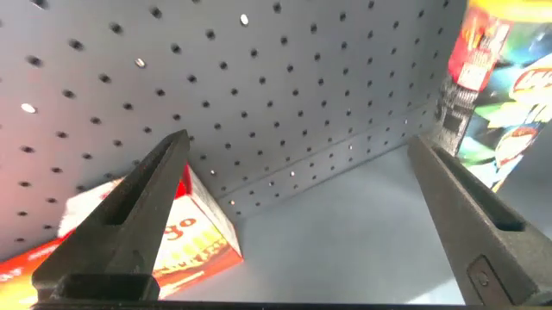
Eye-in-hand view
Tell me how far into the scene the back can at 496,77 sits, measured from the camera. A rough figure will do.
Approximately 187 mm
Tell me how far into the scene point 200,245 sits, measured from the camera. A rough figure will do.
Approximately 258 mm
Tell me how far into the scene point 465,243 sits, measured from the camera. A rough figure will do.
Approximately 88 mm
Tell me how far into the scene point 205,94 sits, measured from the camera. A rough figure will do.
Approximately 219 mm
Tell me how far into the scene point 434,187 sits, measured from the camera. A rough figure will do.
Approximately 106 mm
